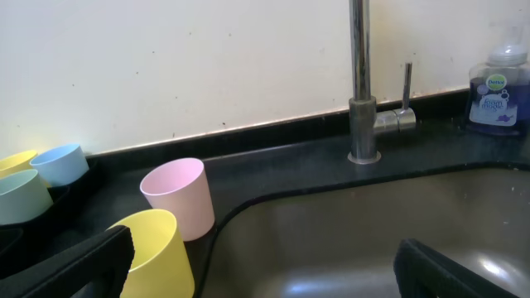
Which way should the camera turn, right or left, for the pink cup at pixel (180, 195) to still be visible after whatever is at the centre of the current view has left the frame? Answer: left
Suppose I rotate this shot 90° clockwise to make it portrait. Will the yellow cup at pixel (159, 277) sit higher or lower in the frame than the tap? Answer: higher
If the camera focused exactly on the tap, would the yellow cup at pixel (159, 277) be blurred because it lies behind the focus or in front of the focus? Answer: in front of the focus
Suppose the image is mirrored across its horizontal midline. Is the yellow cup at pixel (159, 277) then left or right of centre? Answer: left
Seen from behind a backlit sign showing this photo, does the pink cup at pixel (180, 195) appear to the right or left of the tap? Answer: right
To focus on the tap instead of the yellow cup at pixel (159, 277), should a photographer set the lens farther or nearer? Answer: farther
